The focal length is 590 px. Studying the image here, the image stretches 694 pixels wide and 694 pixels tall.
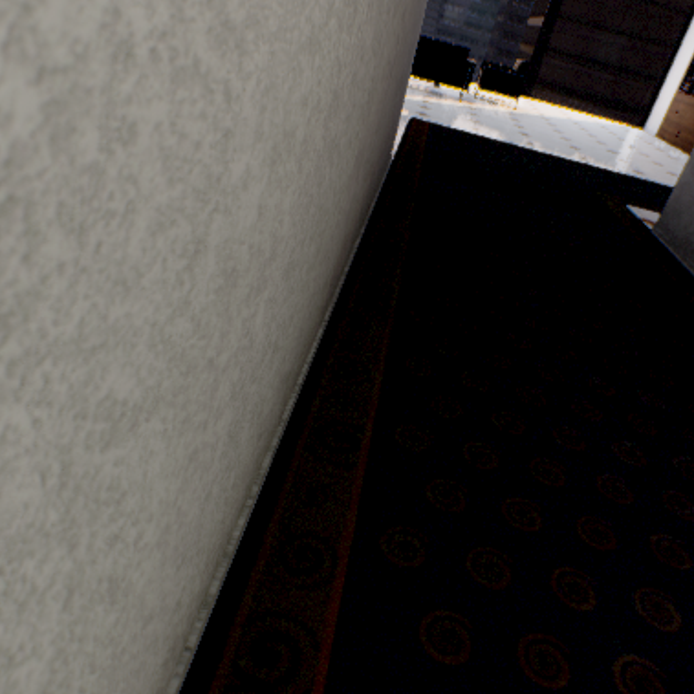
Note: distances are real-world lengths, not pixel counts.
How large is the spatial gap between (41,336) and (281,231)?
666 millimetres

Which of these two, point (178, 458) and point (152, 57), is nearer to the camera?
point (152, 57)

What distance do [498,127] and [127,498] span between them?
9123 millimetres

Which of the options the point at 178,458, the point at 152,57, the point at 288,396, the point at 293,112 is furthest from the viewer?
the point at 288,396

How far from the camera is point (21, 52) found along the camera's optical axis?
0.92 feet

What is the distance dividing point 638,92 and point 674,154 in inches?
2459

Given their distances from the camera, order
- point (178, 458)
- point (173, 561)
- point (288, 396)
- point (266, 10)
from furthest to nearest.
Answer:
point (288, 396)
point (173, 561)
point (178, 458)
point (266, 10)

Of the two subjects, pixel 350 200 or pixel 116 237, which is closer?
pixel 116 237

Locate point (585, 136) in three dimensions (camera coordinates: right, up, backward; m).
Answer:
(4.14, 3.60, -10.26)

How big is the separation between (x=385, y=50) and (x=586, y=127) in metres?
11.3

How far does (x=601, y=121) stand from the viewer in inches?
539

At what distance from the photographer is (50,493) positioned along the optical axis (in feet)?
1.30

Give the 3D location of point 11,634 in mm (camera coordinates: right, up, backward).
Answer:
(-222, -193, -387)

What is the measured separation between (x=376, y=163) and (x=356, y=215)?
0.65 meters

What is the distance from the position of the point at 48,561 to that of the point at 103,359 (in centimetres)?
15

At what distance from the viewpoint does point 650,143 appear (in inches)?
467

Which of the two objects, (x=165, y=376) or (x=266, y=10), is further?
(x=266, y=10)

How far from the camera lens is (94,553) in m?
0.50

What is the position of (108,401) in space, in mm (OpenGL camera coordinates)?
(-182, -44, -458)

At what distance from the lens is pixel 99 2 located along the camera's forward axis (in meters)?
0.33

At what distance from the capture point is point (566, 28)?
6186cm

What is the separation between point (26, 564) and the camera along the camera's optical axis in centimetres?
39

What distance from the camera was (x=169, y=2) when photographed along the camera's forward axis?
16.1 inches
